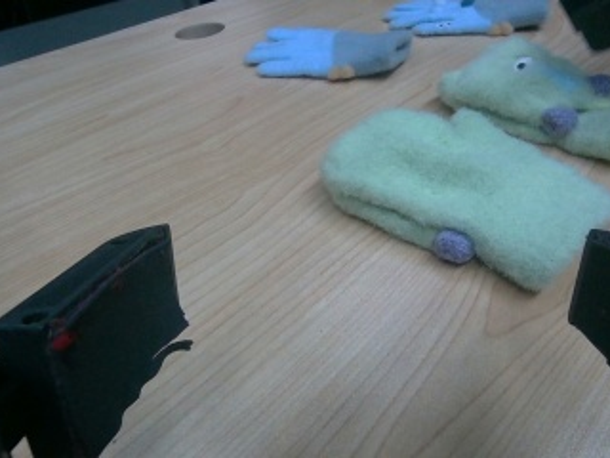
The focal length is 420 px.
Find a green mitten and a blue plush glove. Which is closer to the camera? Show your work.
Green mitten: pixel (443, 180), depth ≈ 17.2 cm
Blue plush glove: pixel (317, 52), depth ≈ 31.6 cm
Comparison: 17.2 < 31.6
Answer: green mitten
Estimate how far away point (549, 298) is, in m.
0.149
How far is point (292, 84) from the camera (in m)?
0.299
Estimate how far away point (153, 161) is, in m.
0.238
